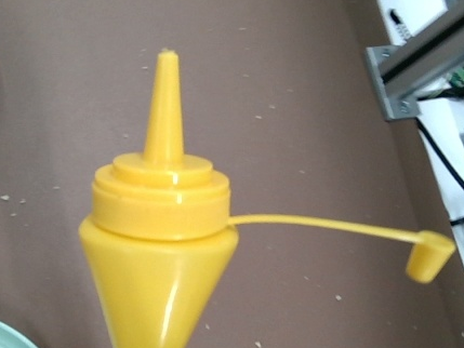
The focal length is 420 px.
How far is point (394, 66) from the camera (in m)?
0.397
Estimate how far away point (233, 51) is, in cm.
39.4
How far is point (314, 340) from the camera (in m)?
0.359
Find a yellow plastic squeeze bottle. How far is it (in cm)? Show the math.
Location: (158, 239)
Edges: (81, 239), (213, 288)
Apparent size = sqrt((213 - 81)^2 + (288 - 239)^2) = 141 px
Real size ≈ 3.7 cm
Depth = focal length * real size / apparent size = 420 * 3.7 / 141 = 11.0 cm
